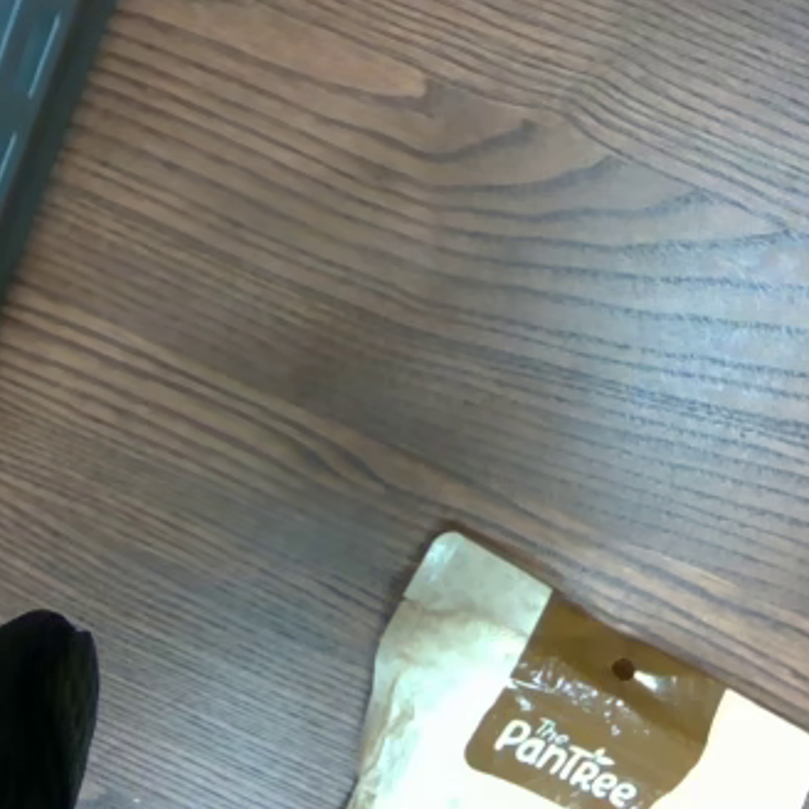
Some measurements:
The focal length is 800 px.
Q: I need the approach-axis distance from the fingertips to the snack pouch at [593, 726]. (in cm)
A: 12.0 cm
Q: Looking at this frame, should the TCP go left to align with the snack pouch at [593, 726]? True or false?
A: False
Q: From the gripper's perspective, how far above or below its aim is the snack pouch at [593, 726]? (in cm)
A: 15.2 cm down
